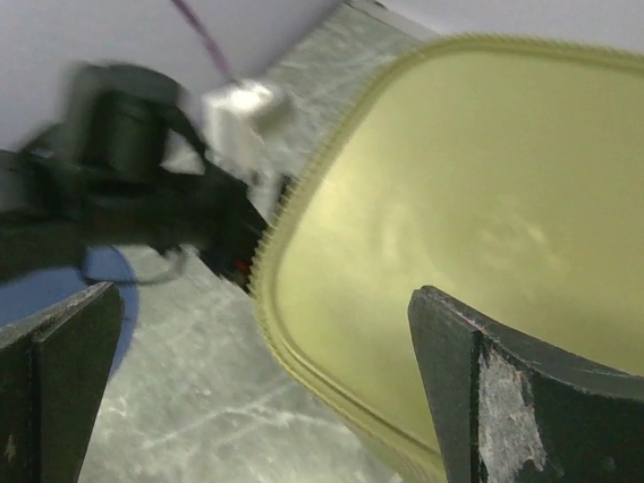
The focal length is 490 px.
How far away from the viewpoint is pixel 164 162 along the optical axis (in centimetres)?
29.7

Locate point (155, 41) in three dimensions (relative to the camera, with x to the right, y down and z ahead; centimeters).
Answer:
(-20.8, -25.0, 59.3)

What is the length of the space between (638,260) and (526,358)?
13.5 cm

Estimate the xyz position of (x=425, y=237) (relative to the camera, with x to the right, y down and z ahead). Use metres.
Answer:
(0.045, -0.002, 0.221)

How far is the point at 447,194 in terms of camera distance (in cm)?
22.7

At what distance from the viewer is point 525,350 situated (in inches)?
3.68

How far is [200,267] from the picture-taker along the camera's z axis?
0.603 meters

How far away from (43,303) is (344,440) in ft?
1.082

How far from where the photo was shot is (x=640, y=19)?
1.454ft

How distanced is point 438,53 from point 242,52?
49.1cm

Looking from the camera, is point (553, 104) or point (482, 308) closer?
point (482, 308)

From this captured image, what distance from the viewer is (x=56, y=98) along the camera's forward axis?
550 millimetres

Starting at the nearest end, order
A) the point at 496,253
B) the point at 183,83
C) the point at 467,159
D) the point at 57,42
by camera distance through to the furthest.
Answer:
the point at 496,253, the point at 467,159, the point at 57,42, the point at 183,83

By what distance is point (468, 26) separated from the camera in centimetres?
61.4

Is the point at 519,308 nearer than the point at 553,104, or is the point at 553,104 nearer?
the point at 519,308

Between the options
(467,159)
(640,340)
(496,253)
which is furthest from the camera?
(467,159)

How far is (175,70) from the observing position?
0.636 metres

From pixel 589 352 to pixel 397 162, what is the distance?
11.3cm

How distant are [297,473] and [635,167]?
39.6 centimetres

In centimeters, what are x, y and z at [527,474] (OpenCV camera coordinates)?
(3.3, 3.7, 8.1)

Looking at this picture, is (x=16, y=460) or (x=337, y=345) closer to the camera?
(x=16, y=460)

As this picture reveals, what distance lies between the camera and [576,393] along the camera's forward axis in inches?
2.70

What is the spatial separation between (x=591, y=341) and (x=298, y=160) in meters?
0.484
